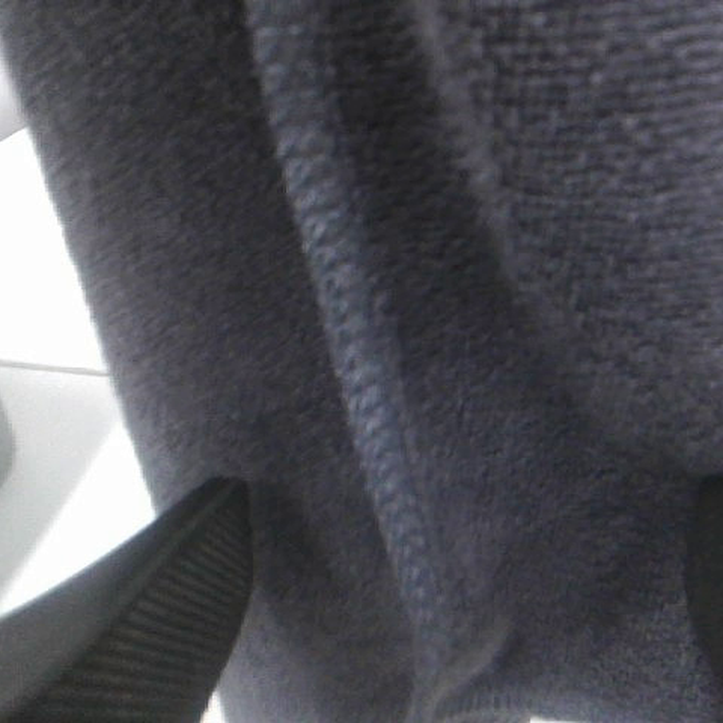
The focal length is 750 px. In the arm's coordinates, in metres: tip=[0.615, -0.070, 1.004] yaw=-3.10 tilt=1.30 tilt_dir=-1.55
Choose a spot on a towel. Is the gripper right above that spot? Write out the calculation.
Towel: pixel (470, 332)
Spot straight below the gripper: (471, 531)
Offset right in the image ≈ -0.002 m
Offset up in the image ≈ 0.012 m
Image right, in the arm's axes = (cos(yaw), sin(yaw)) = (cos(-3.10), sin(-3.10)) = (-0.999, -0.042)
Image up, in the arm's axes = (-sin(yaw), cos(yaw)) = (0.042, -0.999)
Move = offset right × image right + offset up × image up = -0.002 × (-0.999, -0.042) + 0.012 × (0.042, -0.999) = (0.003, -0.012) m
New position = tip + move = (0.615, -0.070) + (0.003, -0.012) = (0.618, -0.082) m
Distance to move = √(0.003² + (-0.012)²) = 0.012 m
Lined up (within 0.02 m)? 0.012 < 0.02, so yes
